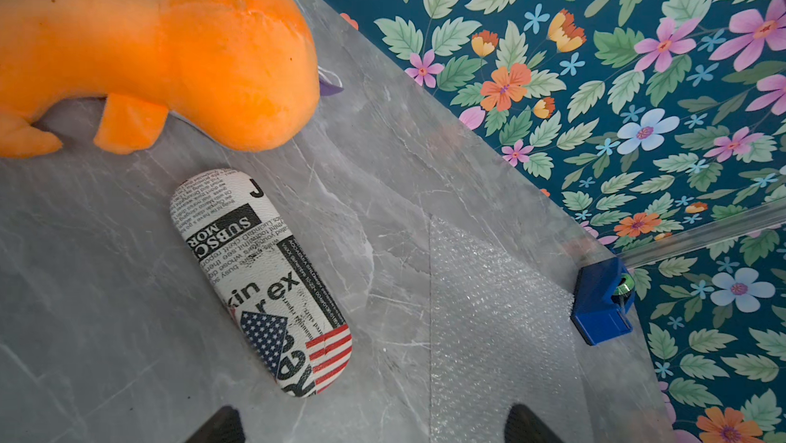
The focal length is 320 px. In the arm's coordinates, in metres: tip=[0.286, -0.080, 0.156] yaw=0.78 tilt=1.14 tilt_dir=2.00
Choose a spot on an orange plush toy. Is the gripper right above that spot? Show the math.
Orange plush toy: at (198, 45)
Going straight down, the gripper lands at: (242, 434)
Offset right in the picture ≈ -0.090 m
Offset up in the picture ≈ 0.186 m
Picture right, in the arm's axes = (cos(yaw), sin(yaw)) = (cos(0.78), sin(0.78)) = (0.711, 0.703)
Picture up, in the arm's axes = (-sin(yaw), cos(yaw)) = (-0.703, 0.711)
Move = offset right × picture right + offset up × picture up = -0.090 × (0.711, 0.703) + 0.186 × (-0.703, 0.711) = (-0.195, 0.069) m
Target = tip + move = (0.286, -0.080) + (-0.195, 0.069) = (0.091, -0.011) m
Distance to move = √((-0.195)² + 0.069²) = 0.207 m
Lined up (within 0.02 m)? 0.207 ≥ 0.02, so no
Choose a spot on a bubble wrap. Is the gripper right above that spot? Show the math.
Bubble wrap: at (503, 330)
Going straight down, the gripper lands at: (242, 434)
Offset right in the picture ≈ 0.289 m
Offset up in the picture ≈ 0.109 m
Picture right, in the arm's axes = (cos(yaw), sin(yaw)) = (cos(0.78), sin(0.78)) = (0.711, 0.703)
Picture up, in the arm's axes = (-sin(yaw), cos(yaw)) = (-0.703, 0.711)
Move = offset right × picture right + offset up × picture up = 0.289 × (0.711, 0.703) + 0.109 × (-0.703, 0.711) = (0.129, 0.281) m
Target = tip + move = (0.286, -0.080) + (0.129, 0.281) = (0.415, 0.201) m
Distance to move = √(0.129² + 0.281²) = 0.309 m
Lined up (within 0.02 m)? 0.309 ≥ 0.02, so no
